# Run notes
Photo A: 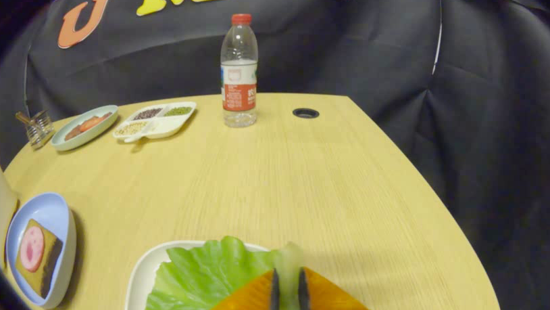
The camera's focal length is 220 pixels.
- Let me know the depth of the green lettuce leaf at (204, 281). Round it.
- The z-distance from the camera to the green lettuce leaf at (204, 281) is 14 cm.
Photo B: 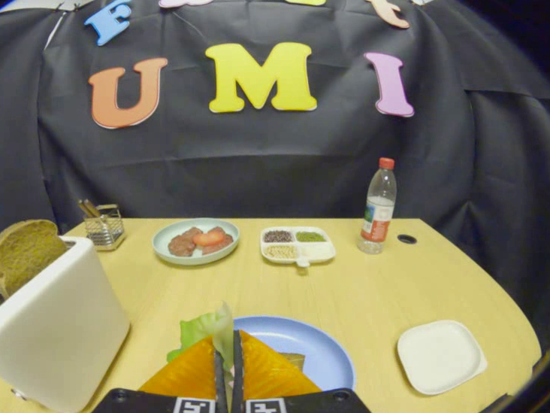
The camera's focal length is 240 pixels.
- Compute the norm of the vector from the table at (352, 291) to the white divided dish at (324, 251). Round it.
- Going straight from the table at (352, 291) to the white divided dish at (324, 251) covers 13 cm.
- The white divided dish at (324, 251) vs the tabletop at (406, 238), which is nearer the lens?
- Looking at the white divided dish at (324, 251) and the tabletop at (406, 238), what sits nearer the lens is the white divided dish.
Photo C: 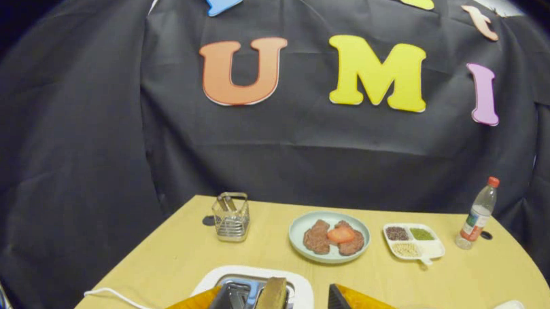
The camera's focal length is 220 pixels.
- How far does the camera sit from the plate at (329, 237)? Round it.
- The distance from the camera to the plate at (329, 237) comes out to 47 cm.
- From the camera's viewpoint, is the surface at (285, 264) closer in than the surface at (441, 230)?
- Yes
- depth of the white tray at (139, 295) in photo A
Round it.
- The depth of the white tray at (139, 295) in photo A is 12 cm.
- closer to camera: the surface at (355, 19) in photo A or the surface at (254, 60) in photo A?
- Between the surface at (254, 60) in photo A and the surface at (355, 19) in photo A, the nearer to the camera turns out to be the surface at (254, 60) in photo A.
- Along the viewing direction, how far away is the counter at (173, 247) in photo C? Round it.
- The distance from the camera to the counter at (173, 247) in photo C comes out to 44 cm.
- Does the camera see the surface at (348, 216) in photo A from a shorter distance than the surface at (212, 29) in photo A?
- Yes
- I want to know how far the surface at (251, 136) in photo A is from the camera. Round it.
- The distance between the lens and the surface at (251, 136) in photo A is 38 cm.
